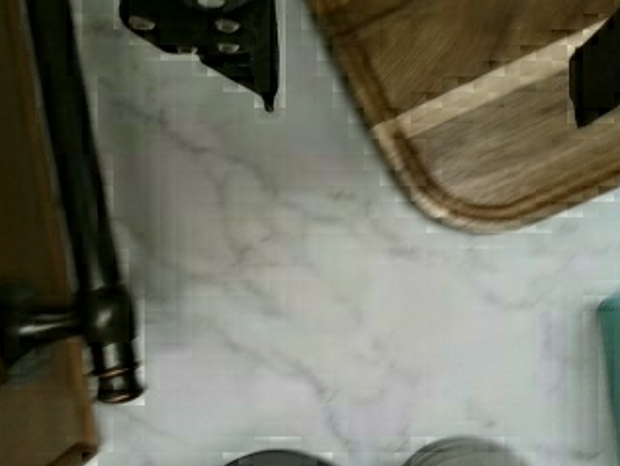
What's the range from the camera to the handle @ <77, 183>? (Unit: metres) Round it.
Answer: 0.29 m.
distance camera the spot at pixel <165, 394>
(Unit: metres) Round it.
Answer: 0.37 m.
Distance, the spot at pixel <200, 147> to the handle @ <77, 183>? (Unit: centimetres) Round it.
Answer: 10 cm.
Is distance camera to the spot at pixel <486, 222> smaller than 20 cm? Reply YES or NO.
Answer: NO.
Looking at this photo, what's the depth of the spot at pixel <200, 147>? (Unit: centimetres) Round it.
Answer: 37 cm.
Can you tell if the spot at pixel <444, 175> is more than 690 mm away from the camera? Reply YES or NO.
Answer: NO.
